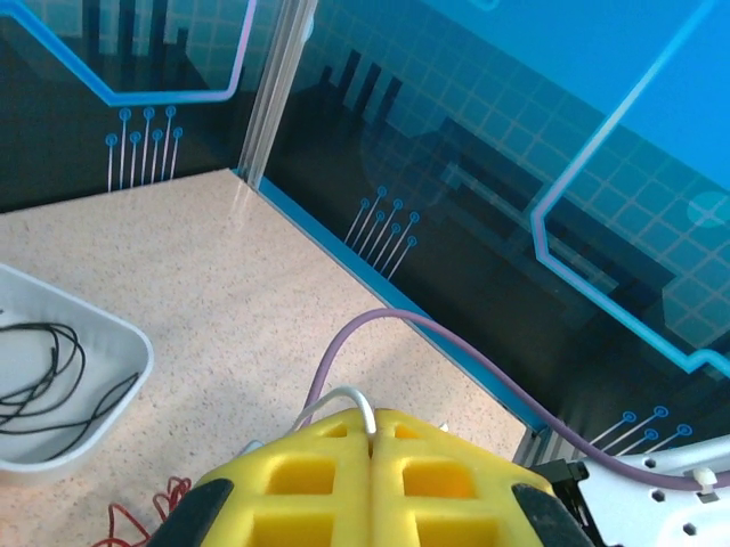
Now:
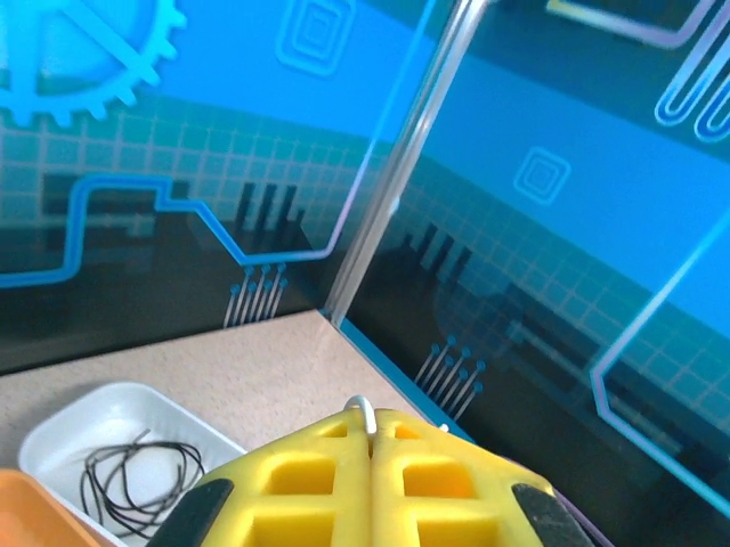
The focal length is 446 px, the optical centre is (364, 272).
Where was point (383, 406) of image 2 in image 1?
[309, 268]
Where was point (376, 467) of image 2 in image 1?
on the gripper
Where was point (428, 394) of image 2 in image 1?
[359, 254]
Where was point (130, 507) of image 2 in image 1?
out of view
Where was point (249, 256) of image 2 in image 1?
[120, 95]
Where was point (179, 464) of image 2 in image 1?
[52, 347]
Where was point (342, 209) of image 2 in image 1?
[240, 32]
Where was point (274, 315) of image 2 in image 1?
[173, 175]
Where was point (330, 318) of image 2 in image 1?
[246, 178]
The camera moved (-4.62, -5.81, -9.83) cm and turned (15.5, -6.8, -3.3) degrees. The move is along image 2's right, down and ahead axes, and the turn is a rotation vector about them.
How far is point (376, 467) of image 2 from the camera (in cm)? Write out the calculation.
Same point in image 1: it moves with the camera, so can't triangulate
Depth ≈ 6.8 cm
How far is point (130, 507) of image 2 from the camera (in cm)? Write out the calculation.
Same point in image 1: out of view, so can't triangulate
Depth ≈ 50.1 cm
